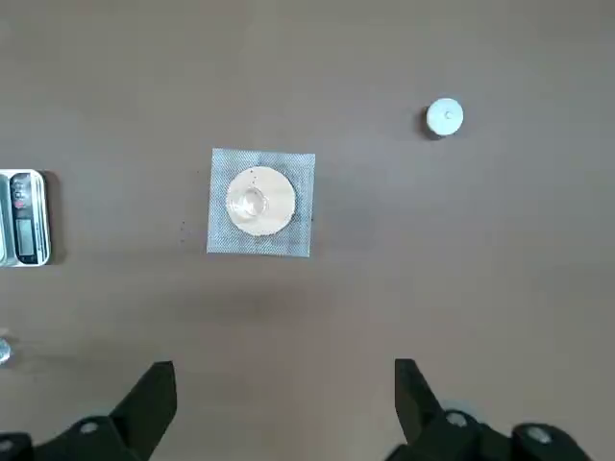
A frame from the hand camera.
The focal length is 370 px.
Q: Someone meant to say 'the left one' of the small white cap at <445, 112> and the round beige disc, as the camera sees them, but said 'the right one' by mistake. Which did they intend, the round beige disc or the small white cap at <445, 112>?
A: the round beige disc
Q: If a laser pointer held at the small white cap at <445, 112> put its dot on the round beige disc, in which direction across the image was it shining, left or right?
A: left
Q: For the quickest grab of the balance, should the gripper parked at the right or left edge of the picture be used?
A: left
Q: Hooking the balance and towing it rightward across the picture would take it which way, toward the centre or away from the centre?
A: toward the centre
